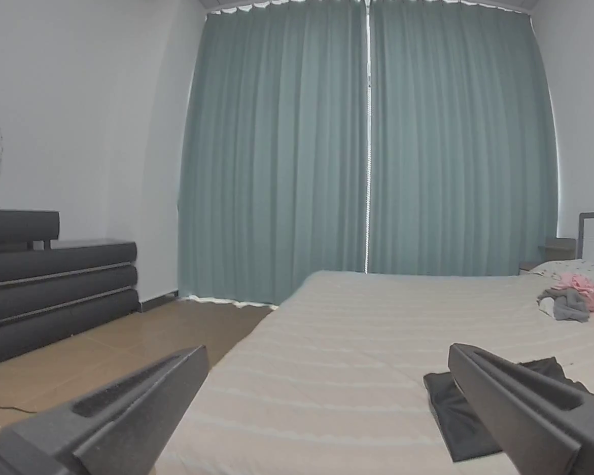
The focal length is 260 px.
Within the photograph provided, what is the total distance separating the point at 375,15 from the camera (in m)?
1.804

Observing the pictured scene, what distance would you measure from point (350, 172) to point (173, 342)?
1.669m

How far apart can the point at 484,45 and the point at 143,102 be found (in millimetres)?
2947

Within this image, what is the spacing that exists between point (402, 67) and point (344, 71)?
1.565 ft

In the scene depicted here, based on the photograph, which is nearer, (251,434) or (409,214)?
(251,434)

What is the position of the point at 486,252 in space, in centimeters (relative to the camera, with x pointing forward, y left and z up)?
(172.5, -145.4, -13.4)

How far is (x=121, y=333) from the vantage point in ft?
4.921

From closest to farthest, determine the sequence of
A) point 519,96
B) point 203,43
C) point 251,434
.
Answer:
point 251,434
point 519,96
point 203,43

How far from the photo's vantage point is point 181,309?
2.068m

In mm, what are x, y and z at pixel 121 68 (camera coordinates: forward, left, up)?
(1822, 1577, 1431)

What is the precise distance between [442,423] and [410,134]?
194.3cm

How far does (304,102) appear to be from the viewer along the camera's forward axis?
1990mm

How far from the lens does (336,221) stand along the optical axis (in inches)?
77.51

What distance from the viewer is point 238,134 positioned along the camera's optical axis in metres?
2.152

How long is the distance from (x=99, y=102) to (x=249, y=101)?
1.258 meters

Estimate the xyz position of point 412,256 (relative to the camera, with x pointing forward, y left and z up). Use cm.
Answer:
(185.4, -86.2, -15.1)

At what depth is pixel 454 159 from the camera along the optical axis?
5.698ft

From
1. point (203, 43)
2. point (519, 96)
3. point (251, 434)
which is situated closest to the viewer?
point (251, 434)

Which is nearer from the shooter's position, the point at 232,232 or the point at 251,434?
the point at 251,434

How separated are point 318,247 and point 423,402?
1639 millimetres

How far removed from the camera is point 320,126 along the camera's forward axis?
1.964m

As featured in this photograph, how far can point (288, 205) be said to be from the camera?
2.064 metres

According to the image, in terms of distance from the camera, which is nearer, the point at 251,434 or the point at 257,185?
the point at 251,434
